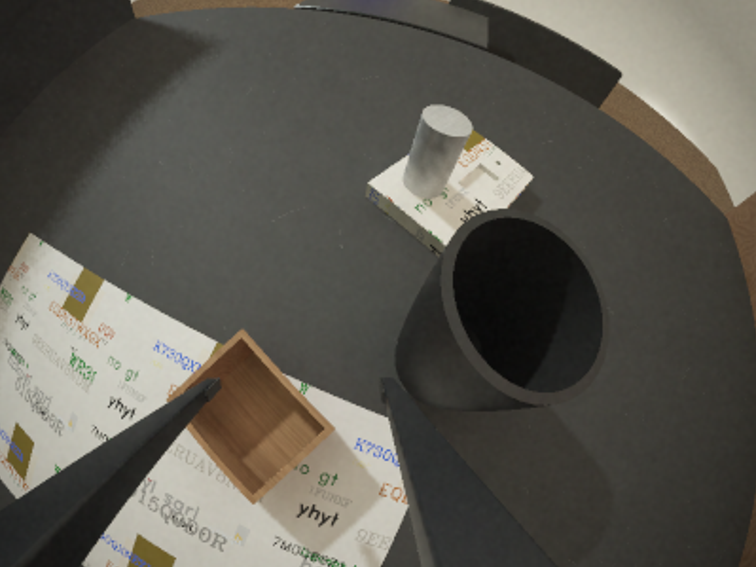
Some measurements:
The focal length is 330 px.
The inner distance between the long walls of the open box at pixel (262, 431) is 5.3 centimeters.
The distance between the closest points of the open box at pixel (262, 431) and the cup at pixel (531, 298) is 4.8 centimeters.
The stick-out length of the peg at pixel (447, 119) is 6.6 centimeters.
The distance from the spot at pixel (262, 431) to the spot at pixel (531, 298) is 17.6 centimeters.
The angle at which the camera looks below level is 64 deg.
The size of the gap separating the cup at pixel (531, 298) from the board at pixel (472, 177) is 3.5 centimeters.
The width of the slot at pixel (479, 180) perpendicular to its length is 2.2 centimeters.
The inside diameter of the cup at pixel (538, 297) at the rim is 7.3 centimeters.
